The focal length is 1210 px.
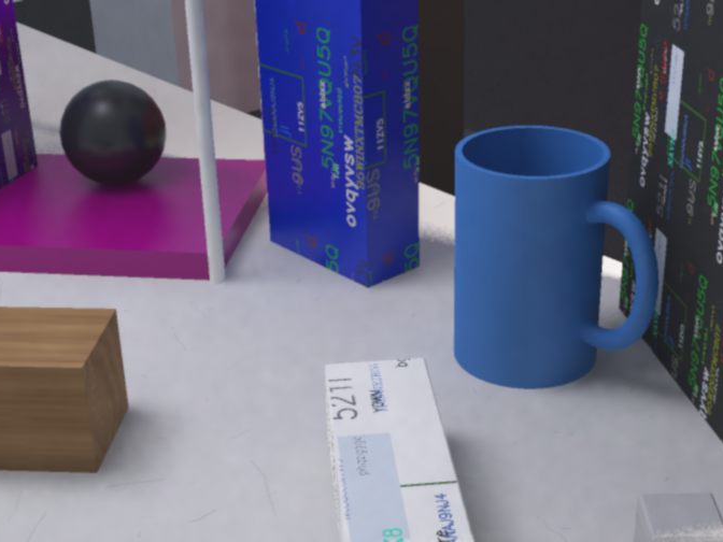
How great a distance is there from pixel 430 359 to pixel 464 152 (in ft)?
0.35

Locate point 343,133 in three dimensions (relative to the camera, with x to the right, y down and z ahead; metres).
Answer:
(-0.010, -0.074, 0.653)

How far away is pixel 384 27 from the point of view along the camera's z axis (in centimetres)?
62.6

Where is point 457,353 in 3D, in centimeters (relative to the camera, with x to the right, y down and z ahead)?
(4.8, 4.1, 60.1)

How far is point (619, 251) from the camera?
2.75 metres

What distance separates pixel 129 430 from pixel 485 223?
0.618ft

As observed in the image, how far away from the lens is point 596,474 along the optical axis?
0.52m

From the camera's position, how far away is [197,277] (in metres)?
0.70

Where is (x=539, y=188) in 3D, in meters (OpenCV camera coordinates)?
(0.079, -0.036, 0.534)

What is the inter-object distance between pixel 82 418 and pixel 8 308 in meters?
0.07

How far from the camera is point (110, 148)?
0.75 m

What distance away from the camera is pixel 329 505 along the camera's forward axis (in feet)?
1.64

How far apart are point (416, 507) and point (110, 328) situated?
181mm

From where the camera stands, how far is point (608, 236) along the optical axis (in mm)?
2825

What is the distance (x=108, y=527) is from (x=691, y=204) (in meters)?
0.29

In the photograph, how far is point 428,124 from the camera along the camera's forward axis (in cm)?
188.4

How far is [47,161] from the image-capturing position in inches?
32.61
